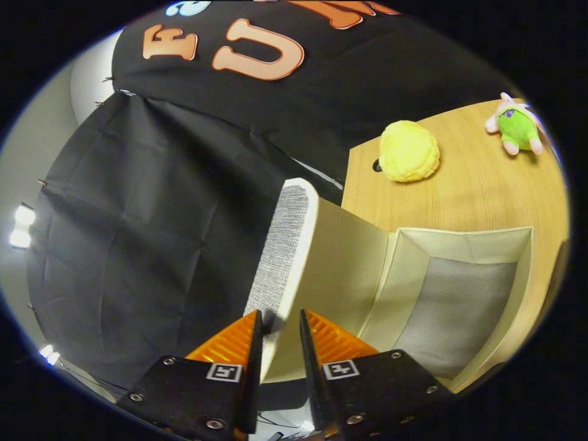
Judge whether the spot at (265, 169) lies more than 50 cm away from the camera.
Yes
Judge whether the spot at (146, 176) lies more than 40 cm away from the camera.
Yes
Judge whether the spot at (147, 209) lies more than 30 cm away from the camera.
Yes
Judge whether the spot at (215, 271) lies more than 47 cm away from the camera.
Yes
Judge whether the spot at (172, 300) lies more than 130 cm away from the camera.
No
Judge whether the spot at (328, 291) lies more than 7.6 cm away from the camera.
Yes
